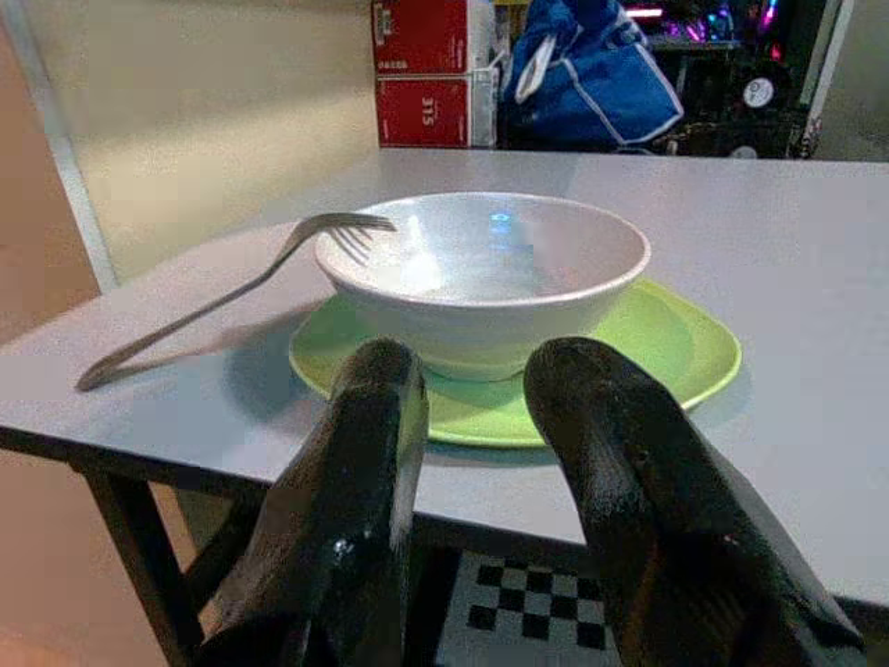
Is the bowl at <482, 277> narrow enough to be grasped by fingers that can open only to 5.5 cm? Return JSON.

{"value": false}

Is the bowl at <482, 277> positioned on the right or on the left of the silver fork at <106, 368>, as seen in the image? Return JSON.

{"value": "right"}

